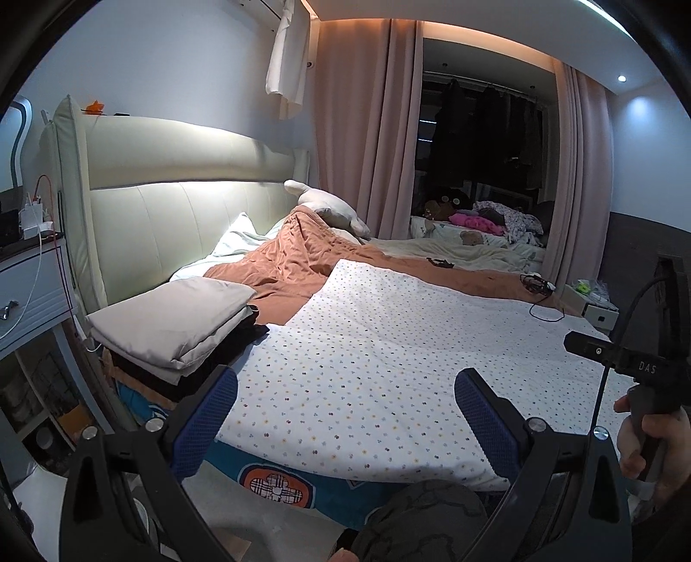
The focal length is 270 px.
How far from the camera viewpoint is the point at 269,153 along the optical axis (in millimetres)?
1399

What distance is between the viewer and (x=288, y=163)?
162.1 cm

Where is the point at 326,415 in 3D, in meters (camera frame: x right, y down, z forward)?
(-0.028, 0.204, 0.415)

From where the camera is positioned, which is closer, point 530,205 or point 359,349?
point 359,349

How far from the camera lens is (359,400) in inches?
18.15

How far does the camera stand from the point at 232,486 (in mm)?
583

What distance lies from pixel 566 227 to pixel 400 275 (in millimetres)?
1516

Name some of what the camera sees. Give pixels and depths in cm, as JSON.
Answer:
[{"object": "blue patterned cloth", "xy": [276, 480], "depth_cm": 42.5}, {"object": "dotted sheet", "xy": [410, 346], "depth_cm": 67.0}]

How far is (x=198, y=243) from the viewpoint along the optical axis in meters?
0.924

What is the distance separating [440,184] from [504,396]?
6.475 ft

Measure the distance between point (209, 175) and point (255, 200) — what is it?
1.113ft

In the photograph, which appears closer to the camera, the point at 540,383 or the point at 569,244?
the point at 540,383

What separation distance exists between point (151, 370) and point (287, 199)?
4.797 ft

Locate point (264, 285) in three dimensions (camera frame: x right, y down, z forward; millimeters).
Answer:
(-272, -29, 886)

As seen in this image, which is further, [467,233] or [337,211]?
[467,233]

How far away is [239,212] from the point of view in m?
1.174

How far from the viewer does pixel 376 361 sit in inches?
22.90

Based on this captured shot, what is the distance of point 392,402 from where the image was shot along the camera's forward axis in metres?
0.462
